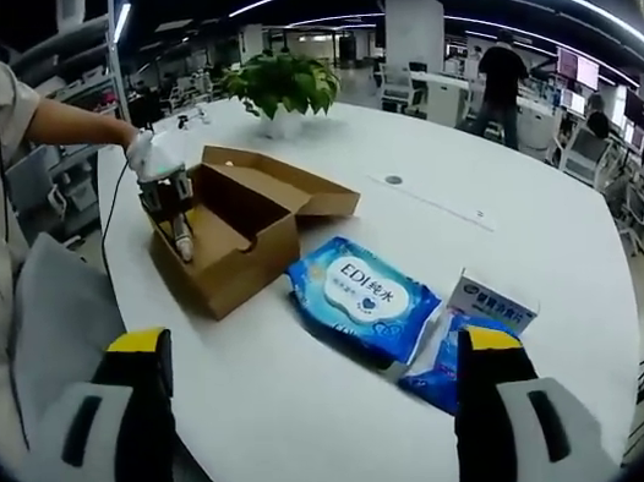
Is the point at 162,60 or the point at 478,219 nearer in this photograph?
the point at 478,219

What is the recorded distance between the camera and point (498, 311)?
0.253 metres

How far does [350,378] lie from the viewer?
0.254 m

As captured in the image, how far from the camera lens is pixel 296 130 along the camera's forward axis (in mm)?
829

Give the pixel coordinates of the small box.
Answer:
[490,301]

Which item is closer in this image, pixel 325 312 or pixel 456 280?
pixel 325 312

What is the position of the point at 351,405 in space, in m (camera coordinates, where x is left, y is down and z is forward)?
(-0.032, 0.174, 0.230)

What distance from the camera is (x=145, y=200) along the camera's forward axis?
0.360 meters

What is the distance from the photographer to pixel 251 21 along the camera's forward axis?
4.488 m

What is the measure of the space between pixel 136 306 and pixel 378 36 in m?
6.374

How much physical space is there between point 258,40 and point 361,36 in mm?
2574

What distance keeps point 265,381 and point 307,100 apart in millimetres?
758

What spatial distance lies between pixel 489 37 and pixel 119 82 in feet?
20.495

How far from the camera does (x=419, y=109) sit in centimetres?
290.8

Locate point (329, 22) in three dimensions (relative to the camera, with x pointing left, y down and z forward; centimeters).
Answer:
(-24.4, -513.0, 447.6)

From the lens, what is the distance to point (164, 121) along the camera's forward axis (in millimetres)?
1332

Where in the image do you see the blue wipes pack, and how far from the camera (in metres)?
[369,299], 0.292 metres

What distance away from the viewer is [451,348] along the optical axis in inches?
8.66

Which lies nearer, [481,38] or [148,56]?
[481,38]
